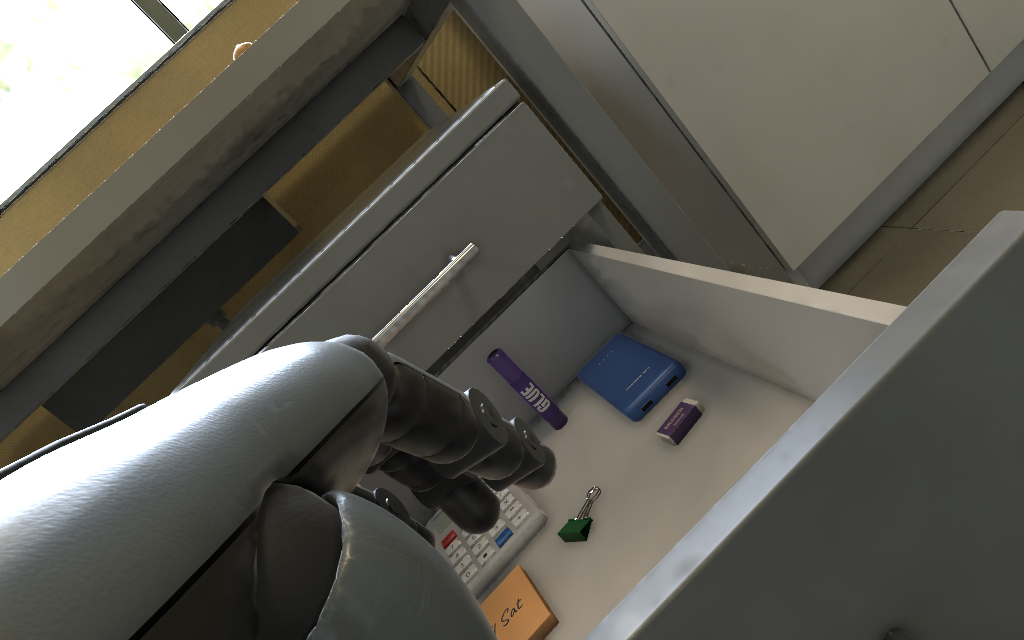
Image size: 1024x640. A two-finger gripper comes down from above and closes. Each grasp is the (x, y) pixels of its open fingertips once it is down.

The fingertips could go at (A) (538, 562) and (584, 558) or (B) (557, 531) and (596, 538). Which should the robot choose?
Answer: B

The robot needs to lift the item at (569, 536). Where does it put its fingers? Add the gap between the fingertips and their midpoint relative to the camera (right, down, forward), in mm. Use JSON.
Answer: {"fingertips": [[559, 514], [596, 553]], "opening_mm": 75, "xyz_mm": [52, 169, 543]}

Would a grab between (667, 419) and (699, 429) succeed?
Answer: Yes

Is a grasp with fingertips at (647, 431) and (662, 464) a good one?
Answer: No

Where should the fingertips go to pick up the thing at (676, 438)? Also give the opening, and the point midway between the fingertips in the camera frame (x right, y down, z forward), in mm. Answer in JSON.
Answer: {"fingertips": [[669, 408], [700, 441]], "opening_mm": 65, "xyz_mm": [139, 84, 549]}

